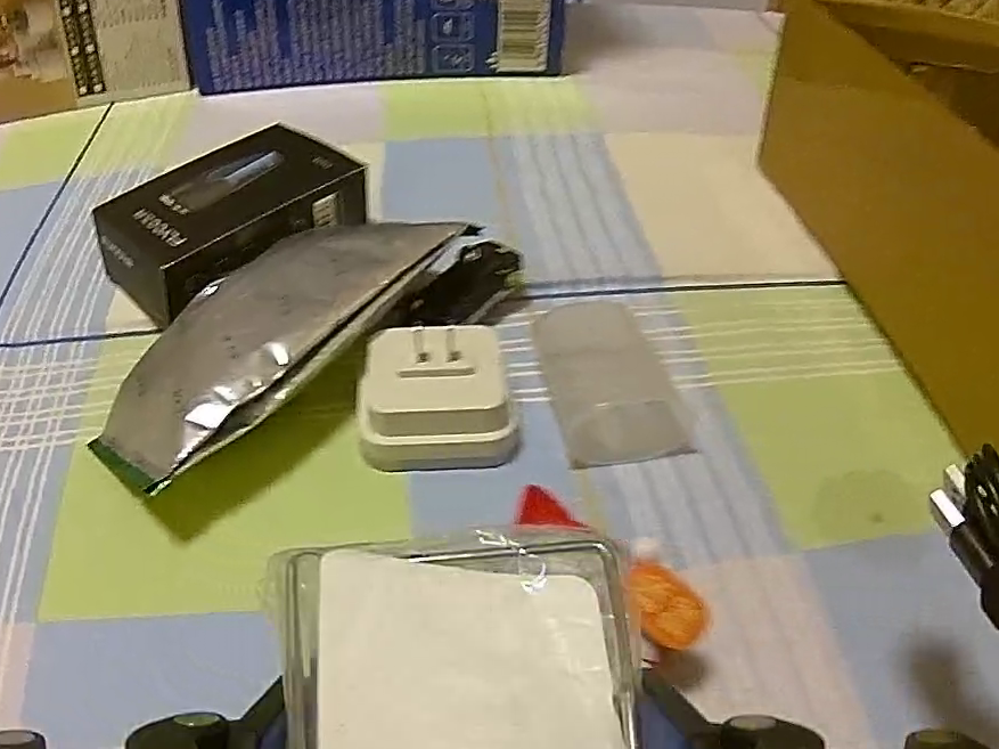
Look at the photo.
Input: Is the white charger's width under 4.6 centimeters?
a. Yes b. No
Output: b. No
